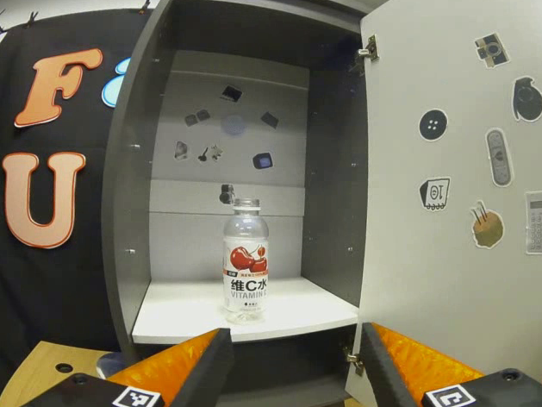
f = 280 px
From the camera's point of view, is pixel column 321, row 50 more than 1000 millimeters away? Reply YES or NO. NO.
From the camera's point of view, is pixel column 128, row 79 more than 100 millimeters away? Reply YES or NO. YES.
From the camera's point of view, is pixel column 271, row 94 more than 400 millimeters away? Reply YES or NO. YES.
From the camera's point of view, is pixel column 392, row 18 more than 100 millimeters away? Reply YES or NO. YES.
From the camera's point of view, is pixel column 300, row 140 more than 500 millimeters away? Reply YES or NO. YES.
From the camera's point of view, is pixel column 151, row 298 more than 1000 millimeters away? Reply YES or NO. NO.
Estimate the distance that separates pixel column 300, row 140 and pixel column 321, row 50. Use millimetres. 262 millimeters.
